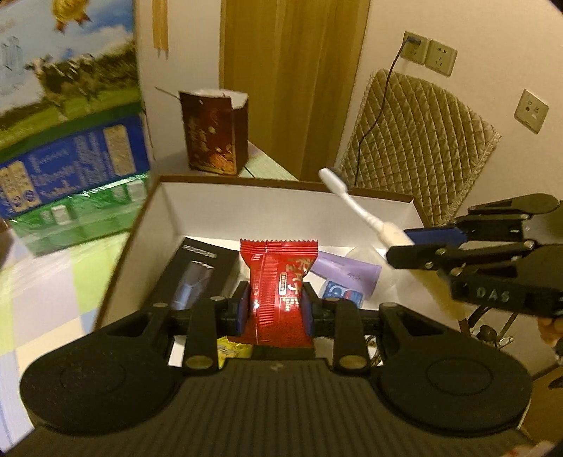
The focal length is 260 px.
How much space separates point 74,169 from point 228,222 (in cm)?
23.4

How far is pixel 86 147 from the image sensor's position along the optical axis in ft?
0.856

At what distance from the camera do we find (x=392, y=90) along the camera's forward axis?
63.2 centimetres

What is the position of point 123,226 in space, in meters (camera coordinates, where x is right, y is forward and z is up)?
(-0.244, 0.367, -0.001)

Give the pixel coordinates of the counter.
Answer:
[46, 281]

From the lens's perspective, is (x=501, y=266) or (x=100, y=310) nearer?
(x=501, y=266)

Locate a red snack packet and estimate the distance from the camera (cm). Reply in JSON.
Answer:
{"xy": [278, 285], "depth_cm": 13.7}

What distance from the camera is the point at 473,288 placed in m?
0.114

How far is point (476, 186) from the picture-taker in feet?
1.924

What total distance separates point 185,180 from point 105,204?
0.464 feet

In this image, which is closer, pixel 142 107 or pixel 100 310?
pixel 100 310

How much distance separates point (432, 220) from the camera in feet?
2.227

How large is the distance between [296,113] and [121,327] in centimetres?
57.2

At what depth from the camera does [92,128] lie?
24.8 cm

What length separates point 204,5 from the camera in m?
0.337

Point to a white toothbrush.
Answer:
[355, 206]

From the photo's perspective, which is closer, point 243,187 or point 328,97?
point 243,187

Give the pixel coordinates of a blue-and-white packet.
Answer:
(340,294)

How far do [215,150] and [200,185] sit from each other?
161mm

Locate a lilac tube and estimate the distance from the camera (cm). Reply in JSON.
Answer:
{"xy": [347, 272], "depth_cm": 31.8}

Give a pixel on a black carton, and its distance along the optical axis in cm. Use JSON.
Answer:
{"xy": [197, 274], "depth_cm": 29.5}

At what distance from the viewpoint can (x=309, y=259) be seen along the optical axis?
0.148 metres

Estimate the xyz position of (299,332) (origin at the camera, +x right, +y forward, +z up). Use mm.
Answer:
(11, 124, -54)
